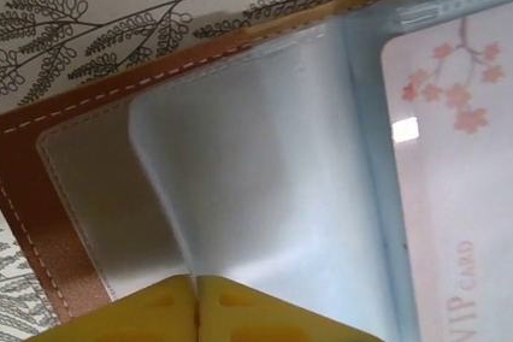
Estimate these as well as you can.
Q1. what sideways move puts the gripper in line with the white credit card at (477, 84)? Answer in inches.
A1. My estimate is 2in right.

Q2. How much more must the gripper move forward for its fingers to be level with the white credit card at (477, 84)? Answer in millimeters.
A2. I'd say 16mm.

